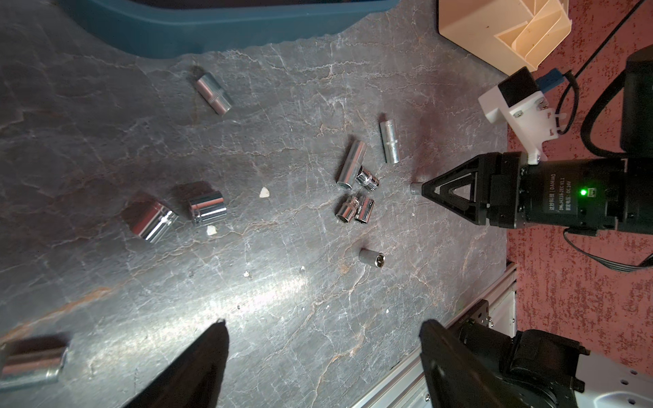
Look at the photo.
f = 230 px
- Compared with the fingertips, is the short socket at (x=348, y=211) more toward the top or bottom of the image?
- Top
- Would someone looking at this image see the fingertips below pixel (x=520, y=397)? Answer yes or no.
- No
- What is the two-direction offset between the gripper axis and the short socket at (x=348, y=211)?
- 2.5 cm right, then 2.4 cm down
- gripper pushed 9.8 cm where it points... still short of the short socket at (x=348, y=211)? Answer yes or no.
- Yes
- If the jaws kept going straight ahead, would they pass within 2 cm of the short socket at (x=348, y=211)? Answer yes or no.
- No
